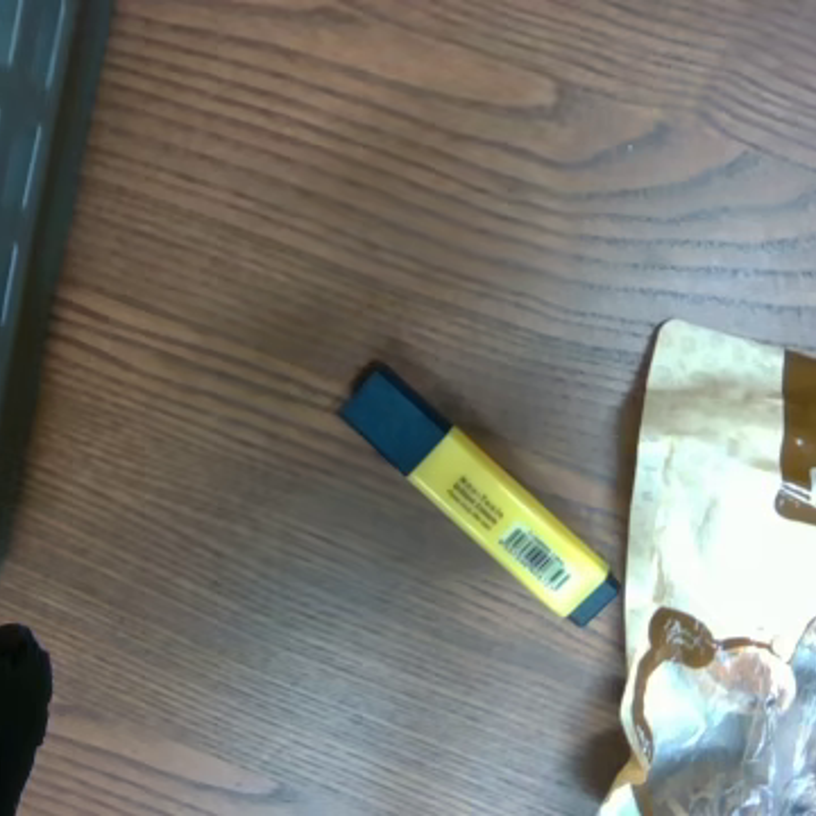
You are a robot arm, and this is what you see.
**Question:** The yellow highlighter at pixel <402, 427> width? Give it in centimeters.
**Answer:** Best guess: 2.4 cm.

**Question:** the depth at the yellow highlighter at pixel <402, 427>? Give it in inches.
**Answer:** Somewhere near 9.9 in.

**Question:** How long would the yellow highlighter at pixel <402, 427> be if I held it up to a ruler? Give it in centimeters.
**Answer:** close to 11.5 cm

